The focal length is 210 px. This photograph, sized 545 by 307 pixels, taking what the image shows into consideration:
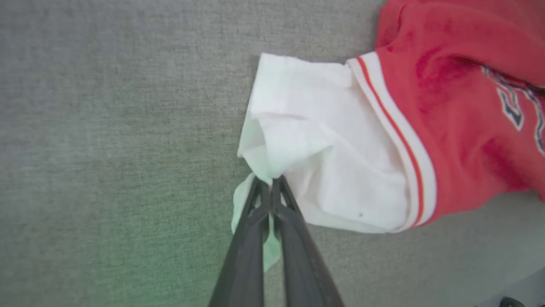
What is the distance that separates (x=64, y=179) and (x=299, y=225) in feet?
0.325

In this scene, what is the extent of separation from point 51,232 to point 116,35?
0.090 metres

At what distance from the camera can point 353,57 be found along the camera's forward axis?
0.125 metres

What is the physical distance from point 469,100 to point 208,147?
16.2 centimetres

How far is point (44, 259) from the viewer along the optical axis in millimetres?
85

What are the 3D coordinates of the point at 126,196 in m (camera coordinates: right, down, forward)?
(-0.064, 0.022, 0.093)

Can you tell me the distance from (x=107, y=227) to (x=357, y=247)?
13.6 centimetres

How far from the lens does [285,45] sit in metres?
0.114

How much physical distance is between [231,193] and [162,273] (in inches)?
1.94

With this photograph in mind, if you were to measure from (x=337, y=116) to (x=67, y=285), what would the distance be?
149mm

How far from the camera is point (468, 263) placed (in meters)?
0.164

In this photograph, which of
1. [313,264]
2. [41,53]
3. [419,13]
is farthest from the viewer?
[419,13]

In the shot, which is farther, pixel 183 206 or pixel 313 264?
pixel 183 206

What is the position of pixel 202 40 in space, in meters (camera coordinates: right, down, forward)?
(-0.033, -0.052, 0.102)

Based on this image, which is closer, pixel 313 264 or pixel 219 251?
pixel 313 264

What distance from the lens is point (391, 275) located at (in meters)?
0.142

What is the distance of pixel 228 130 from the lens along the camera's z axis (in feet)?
0.340

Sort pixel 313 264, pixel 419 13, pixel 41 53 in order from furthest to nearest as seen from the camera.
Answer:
1. pixel 419 13
2. pixel 41 53
3. pixel 313 264

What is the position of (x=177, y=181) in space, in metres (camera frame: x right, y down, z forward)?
(-0.043, 0.016, 0.098)

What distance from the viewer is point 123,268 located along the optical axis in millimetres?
94

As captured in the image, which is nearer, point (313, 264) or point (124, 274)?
point (313, 264)

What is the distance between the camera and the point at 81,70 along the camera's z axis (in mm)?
89

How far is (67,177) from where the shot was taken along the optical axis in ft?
0.284
